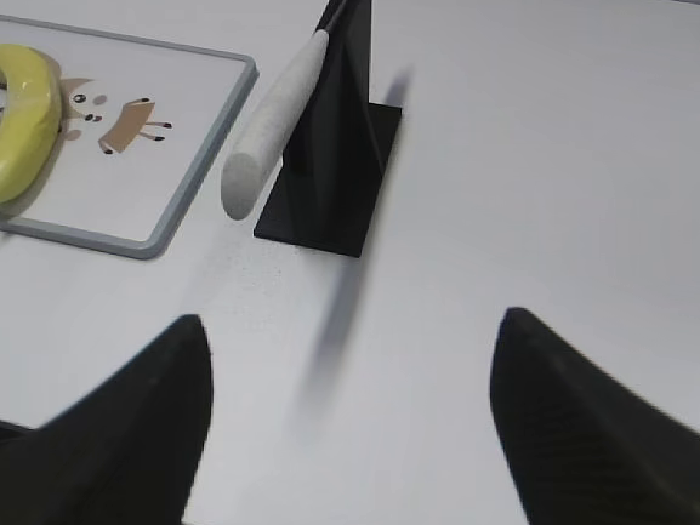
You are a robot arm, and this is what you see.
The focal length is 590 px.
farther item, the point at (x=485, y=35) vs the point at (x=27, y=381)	The point at (x=485, y=35)
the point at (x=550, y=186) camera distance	44.9 cm
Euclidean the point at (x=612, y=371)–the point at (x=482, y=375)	7.9 cm
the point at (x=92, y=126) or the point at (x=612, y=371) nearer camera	The point at (x=612, y=371)
